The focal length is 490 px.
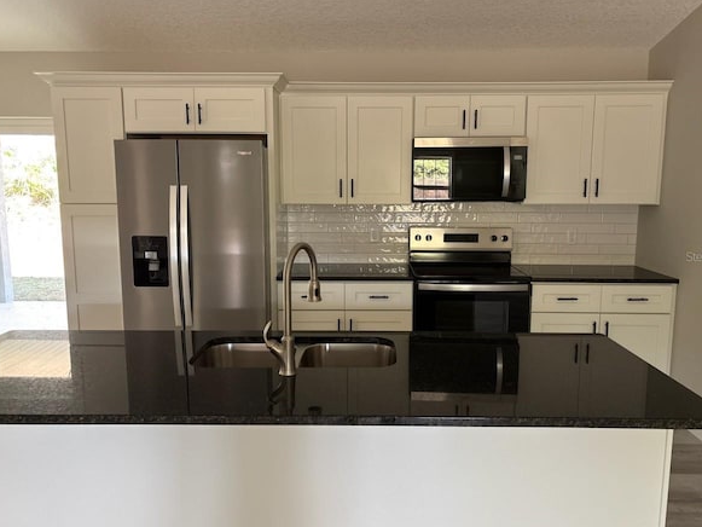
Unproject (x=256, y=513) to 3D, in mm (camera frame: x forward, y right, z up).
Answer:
(1263, -240, -636)

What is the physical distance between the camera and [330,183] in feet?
11.1

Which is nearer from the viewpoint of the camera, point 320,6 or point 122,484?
point 122,484

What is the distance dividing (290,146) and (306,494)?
8.20ft

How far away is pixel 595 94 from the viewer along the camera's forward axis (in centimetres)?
321

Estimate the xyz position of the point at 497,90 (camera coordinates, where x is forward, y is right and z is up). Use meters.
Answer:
(3.24, 0.97, 1.16)

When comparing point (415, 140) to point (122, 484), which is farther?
point (415, 140)

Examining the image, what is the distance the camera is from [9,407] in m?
1.18

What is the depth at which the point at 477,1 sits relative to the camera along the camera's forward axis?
281 cm

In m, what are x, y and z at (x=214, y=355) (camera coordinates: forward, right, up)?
(1.70, -0.47, -0.32)

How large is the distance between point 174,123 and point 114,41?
35.1 inches

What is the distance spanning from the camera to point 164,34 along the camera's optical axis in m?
3.29

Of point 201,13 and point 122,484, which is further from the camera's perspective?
point 201,13

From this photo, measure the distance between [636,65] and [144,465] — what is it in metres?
3.89

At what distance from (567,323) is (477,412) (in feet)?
7.39

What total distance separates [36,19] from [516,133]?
3150 millimetres

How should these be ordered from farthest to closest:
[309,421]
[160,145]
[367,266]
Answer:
[367,266]
[160,145]
[309,421]

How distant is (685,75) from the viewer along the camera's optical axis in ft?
9.83

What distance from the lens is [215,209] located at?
2874mm

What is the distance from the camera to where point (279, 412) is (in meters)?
1.14

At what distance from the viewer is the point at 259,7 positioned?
2906mm

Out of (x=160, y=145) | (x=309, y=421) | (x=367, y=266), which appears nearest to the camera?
(x=309, y=421)

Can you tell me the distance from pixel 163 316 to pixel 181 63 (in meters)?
1.89
